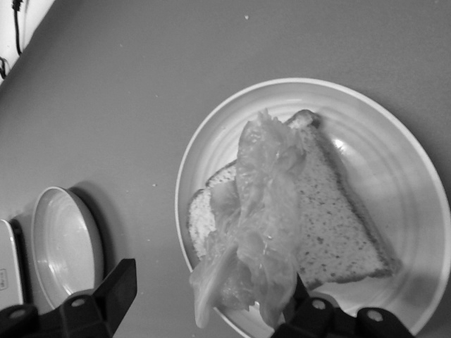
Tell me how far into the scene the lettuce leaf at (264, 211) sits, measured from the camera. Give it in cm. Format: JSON {"estimate_cm": 12.6}
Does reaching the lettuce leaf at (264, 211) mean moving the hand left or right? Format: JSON {"estimate": "right"}
